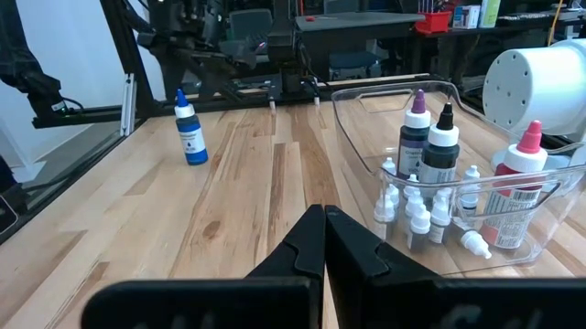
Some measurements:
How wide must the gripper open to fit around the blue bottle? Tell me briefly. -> Maybe 3.4 centimetres.
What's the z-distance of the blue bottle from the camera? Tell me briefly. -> Close to 45.3 centimetres.
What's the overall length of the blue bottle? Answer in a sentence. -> It's about 12.0 centimetres long.
